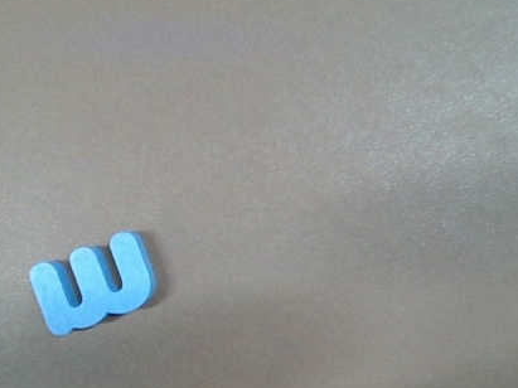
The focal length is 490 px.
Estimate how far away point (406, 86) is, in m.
0.15
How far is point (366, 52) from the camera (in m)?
0.15
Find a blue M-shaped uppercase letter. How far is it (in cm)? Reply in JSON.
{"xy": [66, 314], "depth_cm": 15.2}
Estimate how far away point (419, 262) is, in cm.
15.0
